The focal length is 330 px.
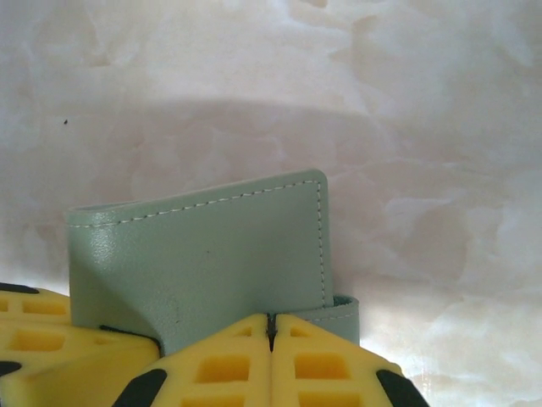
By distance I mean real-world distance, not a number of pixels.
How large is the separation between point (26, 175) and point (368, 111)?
5.66 inches

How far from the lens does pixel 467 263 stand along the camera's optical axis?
0.115m

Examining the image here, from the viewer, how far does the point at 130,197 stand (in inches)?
5.31

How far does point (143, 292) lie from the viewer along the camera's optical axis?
0.095 metres

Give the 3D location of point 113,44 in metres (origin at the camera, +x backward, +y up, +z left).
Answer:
(-0.131, 0.064, 0.063)

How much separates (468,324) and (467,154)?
59 millimetres

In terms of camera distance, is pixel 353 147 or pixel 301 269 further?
pixel 353 147

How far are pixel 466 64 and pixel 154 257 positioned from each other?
0.116m

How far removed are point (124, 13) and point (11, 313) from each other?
0.112 meters

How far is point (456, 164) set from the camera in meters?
0.112

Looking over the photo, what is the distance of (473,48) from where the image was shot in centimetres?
10.9

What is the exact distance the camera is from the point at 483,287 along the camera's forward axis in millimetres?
114

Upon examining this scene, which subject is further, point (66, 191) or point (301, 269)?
point (66, 191)

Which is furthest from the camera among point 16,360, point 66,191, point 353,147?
point 66,191

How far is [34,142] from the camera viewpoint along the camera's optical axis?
0.462 ft

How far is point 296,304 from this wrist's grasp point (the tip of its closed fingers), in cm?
1.1

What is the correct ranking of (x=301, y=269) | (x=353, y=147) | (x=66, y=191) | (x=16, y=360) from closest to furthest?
(x=16, y=360)
(x=301, y=269)
(x=353, y=147)
(x=66, y=191)

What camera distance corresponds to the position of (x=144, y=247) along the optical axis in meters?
0.093

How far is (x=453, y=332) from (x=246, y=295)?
0.077m

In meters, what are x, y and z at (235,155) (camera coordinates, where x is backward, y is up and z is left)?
(-0.126, 0.019, 0.014)

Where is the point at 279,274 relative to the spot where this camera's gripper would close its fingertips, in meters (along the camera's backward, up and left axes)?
(-0.004, 0.016, -0.002)

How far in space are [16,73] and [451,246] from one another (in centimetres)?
18.6

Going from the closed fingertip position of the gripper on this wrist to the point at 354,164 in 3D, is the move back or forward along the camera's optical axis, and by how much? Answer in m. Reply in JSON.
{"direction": "forward", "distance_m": 0.025}

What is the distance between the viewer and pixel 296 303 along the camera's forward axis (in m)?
0.100

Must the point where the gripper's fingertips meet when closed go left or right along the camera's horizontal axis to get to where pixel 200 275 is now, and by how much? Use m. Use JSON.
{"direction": "left", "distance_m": 0.021}

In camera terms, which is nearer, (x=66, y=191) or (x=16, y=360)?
(x=16, y=360)

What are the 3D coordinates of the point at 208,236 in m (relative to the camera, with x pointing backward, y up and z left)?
(-0.095, -0.008, 0.018)
